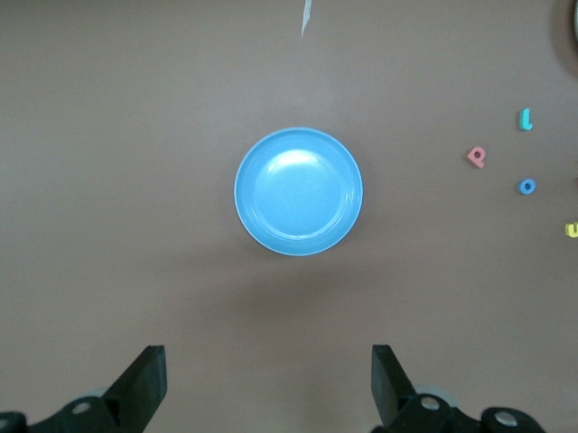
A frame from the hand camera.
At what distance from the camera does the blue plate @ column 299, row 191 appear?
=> 55.4 cm
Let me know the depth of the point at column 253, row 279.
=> 58.1 cm
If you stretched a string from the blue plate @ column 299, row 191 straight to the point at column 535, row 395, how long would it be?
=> 57.7 cm
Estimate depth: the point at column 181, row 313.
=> 58.6 cm
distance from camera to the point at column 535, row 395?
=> 63.9 cm
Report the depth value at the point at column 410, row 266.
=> 59.0 cm
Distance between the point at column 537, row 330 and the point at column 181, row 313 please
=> 62.6 cm
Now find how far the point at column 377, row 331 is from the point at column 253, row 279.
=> 23.3 cm
